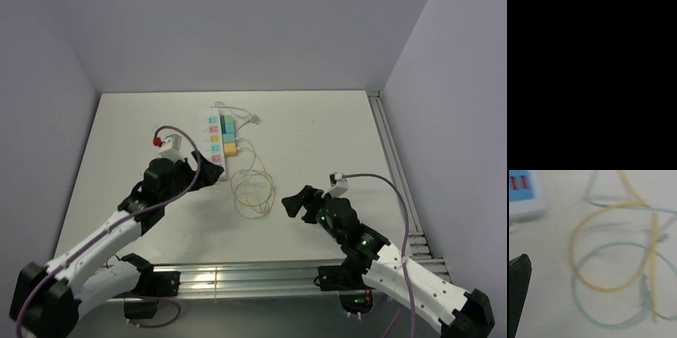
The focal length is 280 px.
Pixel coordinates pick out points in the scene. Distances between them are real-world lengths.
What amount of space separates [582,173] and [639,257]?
13.6 centimetres

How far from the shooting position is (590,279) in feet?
1.10

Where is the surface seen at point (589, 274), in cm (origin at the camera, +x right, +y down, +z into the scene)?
(-0.3, 2.3, 33.4)

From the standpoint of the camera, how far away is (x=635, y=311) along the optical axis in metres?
0.36

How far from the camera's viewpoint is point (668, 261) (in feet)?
1.34

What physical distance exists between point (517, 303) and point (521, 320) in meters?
0.16

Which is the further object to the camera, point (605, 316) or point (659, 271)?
point (659, 271)

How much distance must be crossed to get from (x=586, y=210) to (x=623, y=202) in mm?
61

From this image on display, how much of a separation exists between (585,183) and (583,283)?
0.12 m

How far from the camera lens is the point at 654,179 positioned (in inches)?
16.17

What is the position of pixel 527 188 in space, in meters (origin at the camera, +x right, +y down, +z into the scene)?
(-0.063, -0.063, 0.270)

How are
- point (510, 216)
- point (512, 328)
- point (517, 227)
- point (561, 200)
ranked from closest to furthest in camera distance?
point (512, 328) → point (510, 216) → point (517, 227) → point (561, 200)

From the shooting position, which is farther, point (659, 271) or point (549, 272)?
point (659, 271)

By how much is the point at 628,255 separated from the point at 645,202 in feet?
0.28

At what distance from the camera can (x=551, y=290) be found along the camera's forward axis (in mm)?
307

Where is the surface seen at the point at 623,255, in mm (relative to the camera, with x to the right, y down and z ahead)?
(40, 2, 363)

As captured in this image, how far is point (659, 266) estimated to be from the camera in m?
0.40

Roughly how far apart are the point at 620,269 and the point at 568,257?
7.5 cm

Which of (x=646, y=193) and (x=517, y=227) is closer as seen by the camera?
(x=517, y=227)

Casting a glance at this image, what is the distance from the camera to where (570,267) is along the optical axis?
1.054ft

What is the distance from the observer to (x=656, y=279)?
0.39 m

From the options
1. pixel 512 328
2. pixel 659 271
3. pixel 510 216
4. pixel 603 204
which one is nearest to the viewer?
pixel 512 328

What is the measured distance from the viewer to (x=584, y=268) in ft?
1.09
